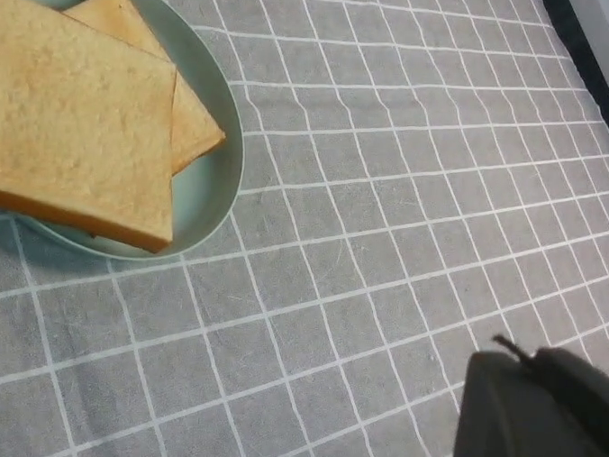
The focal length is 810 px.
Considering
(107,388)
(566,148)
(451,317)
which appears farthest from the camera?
(566,148)

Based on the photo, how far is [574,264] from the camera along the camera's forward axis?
0.86 m

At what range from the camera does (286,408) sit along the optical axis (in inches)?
19.59

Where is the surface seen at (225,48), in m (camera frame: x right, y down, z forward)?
(-0.056, -0.128, 0.573)

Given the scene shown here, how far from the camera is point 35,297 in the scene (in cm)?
39.4

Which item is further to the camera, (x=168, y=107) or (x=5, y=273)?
(x=168, y=107)

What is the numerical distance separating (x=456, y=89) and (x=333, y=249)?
11.83 inches

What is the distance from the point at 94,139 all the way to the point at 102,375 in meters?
0.12

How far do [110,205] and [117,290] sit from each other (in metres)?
0.06

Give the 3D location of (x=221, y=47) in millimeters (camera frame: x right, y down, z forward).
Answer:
(-59, -128, 570)

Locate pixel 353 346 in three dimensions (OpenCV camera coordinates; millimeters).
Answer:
(33, 80, 565)

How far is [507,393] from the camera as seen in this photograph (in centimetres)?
10.6

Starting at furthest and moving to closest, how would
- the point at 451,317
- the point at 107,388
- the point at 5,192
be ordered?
1. the point at 451,317
2. the point at 107,388
3. the point at 5,192

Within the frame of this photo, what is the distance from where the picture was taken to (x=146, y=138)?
433 mm

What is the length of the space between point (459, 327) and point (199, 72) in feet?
1.00

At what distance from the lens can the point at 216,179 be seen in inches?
19.46

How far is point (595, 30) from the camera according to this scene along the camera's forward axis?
3.184 feet

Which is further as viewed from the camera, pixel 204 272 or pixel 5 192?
pixel 204 272

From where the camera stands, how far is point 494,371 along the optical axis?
0.366ft

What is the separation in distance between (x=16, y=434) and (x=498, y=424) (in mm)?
312

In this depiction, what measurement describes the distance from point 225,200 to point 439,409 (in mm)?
243

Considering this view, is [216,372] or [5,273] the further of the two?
[216,372]

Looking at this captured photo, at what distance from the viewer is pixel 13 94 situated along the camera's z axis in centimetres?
37.7
